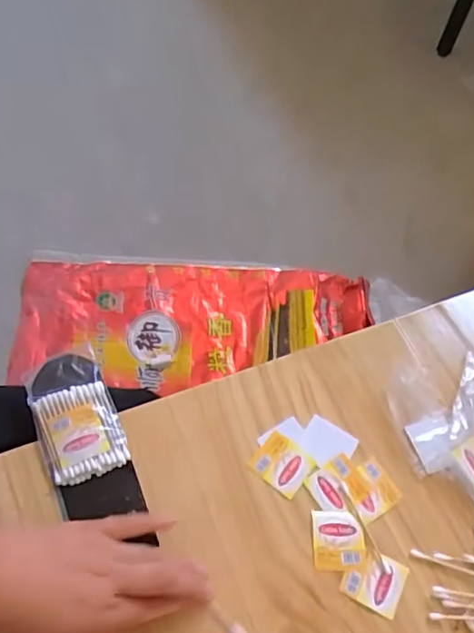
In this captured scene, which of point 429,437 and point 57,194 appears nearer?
point 429,437

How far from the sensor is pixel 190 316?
1.10 metres

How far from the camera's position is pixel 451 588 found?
1.322 ft

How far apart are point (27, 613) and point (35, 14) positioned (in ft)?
2.21

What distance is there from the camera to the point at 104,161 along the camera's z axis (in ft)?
3.65

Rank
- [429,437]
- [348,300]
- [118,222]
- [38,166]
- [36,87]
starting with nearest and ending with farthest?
[429,437] < [36,87] < [38,166] < [348,300] < [118,222]

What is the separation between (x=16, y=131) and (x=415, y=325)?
748 millimetres

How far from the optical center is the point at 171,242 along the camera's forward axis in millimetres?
1328

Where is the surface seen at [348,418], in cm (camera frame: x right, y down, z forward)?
(9.6, 8.8, 47.4)

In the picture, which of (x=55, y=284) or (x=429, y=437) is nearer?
(x=429, y=437)

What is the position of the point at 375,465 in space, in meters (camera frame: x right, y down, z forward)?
(0.114, 0.123, 0.452)

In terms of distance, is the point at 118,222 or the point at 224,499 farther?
the point at 118,222

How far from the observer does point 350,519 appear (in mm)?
426

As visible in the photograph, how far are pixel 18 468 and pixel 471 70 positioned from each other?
1.71m

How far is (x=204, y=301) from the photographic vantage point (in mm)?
1146

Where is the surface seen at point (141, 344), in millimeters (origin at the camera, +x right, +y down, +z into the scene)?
(-187, 55, 1072)

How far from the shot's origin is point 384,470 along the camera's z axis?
0.45 meters

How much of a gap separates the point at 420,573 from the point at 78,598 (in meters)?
0.25

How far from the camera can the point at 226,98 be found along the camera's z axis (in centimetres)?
122.5

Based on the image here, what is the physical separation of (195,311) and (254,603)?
79.5 cm

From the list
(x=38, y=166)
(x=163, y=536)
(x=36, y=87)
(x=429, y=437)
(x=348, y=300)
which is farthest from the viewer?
(x=348, y=300)

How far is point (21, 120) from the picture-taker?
90.8 centimetres

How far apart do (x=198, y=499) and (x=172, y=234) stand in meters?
0.97
